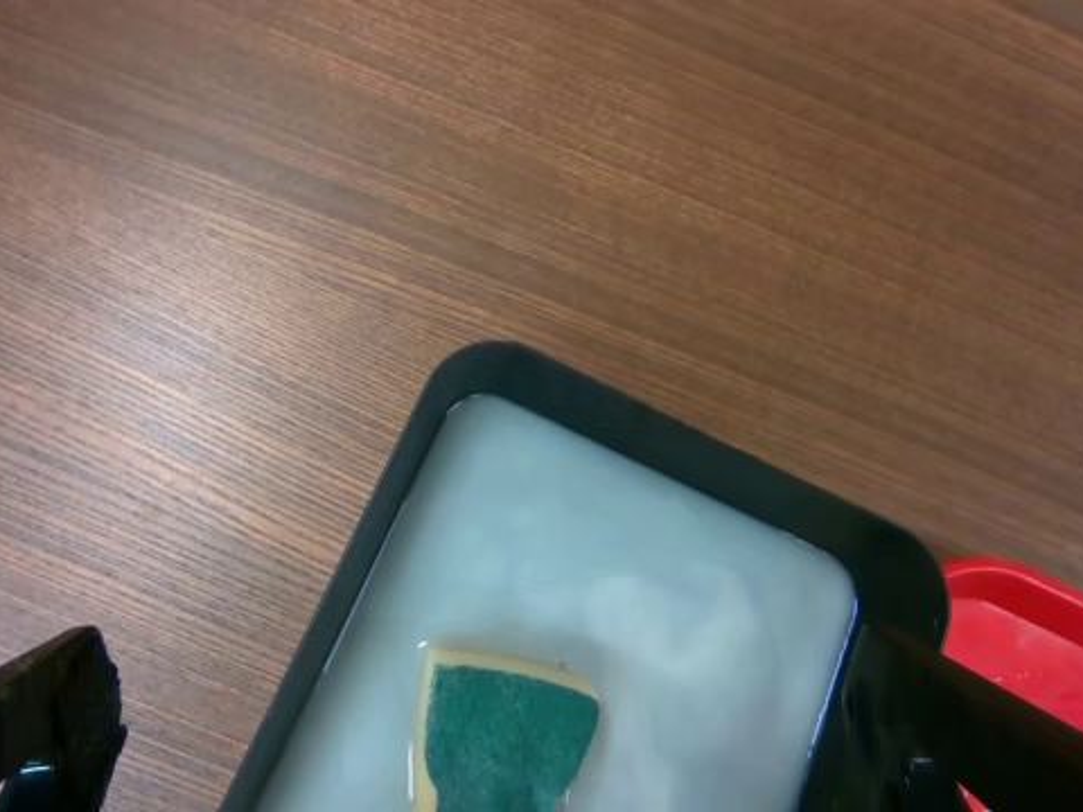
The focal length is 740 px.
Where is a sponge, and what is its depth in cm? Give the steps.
Position in the image: (506, 709)
Edge pixels: (418, 727), (585, 752)
Size in pixels = √((585 - 418)² + (752 - 727)²) = 169 px
Actual size ≈ 5.2 cm
Distance = focal length · actual size / size in pixels = 740 · 5.2 / 169 = 22.8 cm
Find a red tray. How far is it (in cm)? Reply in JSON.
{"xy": [1057, 646], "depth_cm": 27.7}
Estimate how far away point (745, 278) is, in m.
0.306
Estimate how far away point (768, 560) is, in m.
0.273
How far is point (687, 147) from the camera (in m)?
0.318
